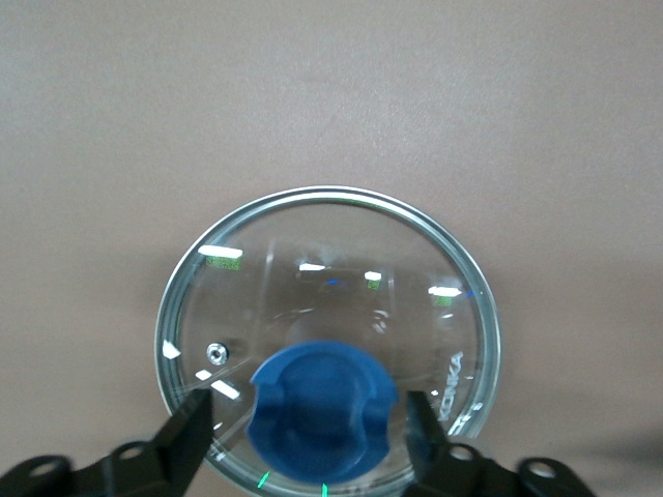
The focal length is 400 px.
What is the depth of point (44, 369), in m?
0.209
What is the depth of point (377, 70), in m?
0.186
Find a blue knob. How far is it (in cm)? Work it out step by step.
Pixel: (323, 410)
Edge pixels: (252, 405), (389, 418)
Apparent size = sqrt((389 - 252)**2 + (418 - 405)**2) = 138 px
Physical size ~ 5.4 cm
Depth = focal length * physical size / apparent size = 400 * 5.4 / 138 = 15.7 cm
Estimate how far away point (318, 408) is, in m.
0.159
